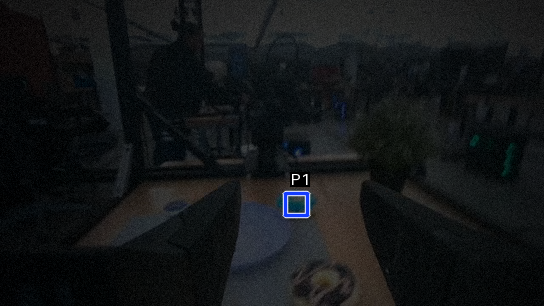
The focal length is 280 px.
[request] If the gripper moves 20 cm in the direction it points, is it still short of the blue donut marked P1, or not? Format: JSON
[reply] {"answer": true}
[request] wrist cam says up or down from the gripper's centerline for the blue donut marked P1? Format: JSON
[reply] {"answer": "down"}
